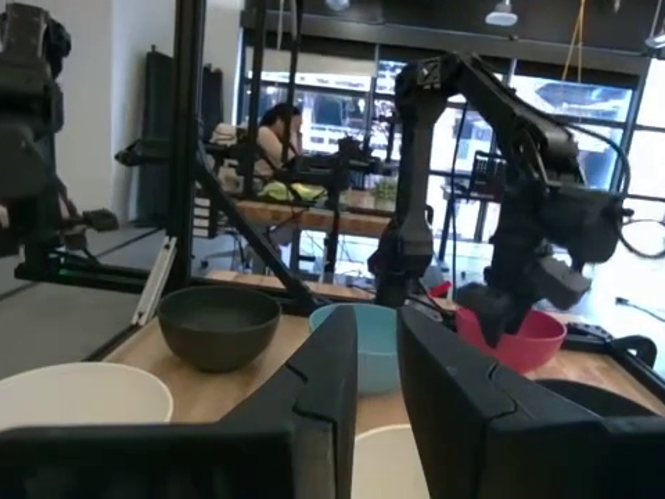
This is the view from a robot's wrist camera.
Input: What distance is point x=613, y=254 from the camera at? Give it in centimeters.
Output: 45.7 centimeters
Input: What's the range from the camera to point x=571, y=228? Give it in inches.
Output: 17.7 inches
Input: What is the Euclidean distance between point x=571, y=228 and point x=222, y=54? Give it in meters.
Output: 3.712 meters
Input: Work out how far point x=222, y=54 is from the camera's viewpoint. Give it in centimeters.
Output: 363.1 centimeters
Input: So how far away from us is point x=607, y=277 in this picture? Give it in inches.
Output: 162.0 inches
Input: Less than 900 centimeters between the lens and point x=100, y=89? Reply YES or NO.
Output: YES
